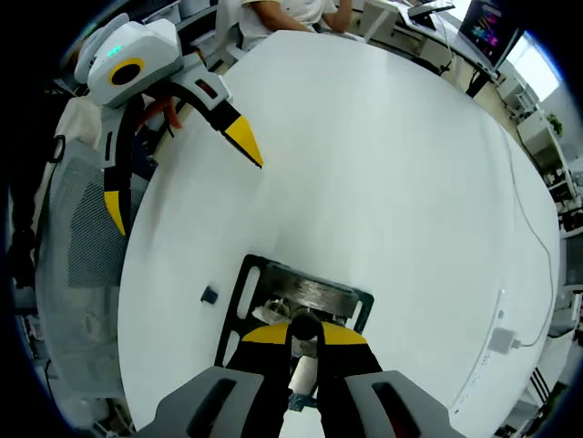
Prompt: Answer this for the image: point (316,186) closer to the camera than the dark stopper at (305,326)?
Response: No.

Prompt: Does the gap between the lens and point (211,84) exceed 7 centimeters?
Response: Yes.

